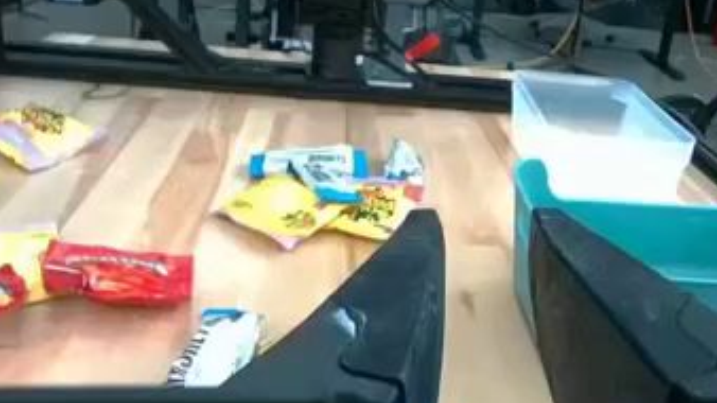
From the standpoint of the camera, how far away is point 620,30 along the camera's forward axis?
15.118 feet

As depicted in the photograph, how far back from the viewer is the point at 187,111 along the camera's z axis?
0.69m

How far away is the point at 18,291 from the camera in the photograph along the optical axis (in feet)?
1.25

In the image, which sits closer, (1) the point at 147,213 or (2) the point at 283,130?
(1) the point at 147,213

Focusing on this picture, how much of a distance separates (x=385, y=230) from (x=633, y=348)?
1.353 ft

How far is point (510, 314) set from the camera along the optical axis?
1.362 ft

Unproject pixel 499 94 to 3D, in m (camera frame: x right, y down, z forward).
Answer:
(0.164, -0.124, 0.783)

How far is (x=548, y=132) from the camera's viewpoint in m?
0.54

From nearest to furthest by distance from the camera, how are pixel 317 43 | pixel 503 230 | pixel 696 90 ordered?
pixel 503 230 < pixel 317 43 < pixel 696 90

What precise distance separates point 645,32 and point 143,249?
4.83m

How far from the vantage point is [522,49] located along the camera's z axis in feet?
13.98

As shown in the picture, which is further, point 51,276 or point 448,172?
point 448,172

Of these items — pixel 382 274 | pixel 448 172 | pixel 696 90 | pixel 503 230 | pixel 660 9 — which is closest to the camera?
pixel 382 274

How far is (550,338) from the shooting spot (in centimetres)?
9.3

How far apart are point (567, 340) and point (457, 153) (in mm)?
569

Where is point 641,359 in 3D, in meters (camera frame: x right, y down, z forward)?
(0.027, 0.015, 0.064)

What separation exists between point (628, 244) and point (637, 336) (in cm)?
41.8

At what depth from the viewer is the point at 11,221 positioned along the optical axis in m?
0.47

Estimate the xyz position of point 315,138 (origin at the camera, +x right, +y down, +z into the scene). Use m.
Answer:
(-0.039, -0.059, 0.651)

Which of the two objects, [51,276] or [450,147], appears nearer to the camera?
[51,276]

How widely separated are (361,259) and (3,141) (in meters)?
0.30

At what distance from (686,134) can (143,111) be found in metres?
0.49

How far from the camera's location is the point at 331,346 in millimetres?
66
